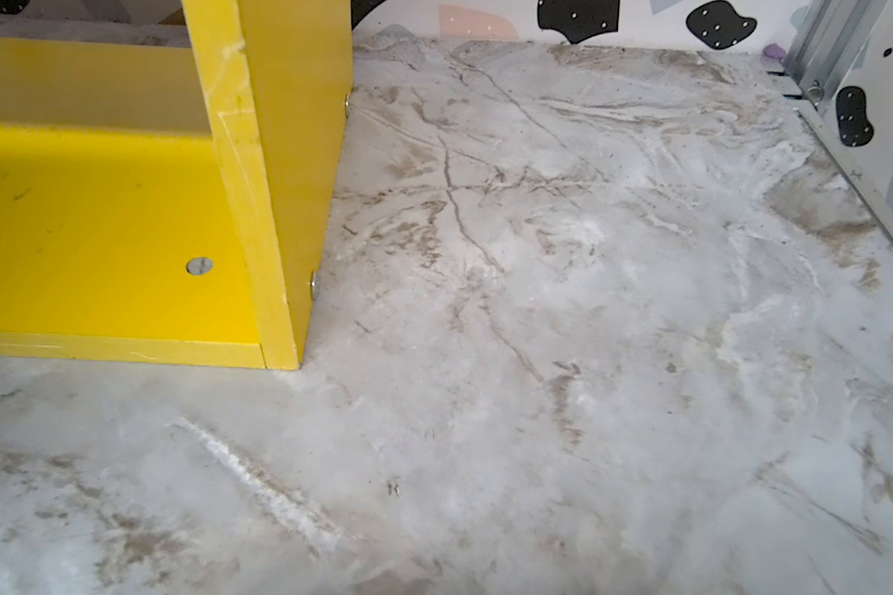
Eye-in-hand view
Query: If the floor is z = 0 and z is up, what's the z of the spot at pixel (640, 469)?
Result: 0 millimeters.
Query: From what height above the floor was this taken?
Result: 164 millimeters.
